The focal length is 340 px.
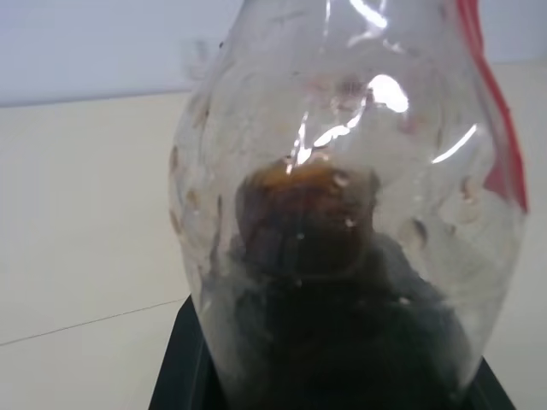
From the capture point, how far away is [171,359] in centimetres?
6.7

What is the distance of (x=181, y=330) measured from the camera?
71 mm
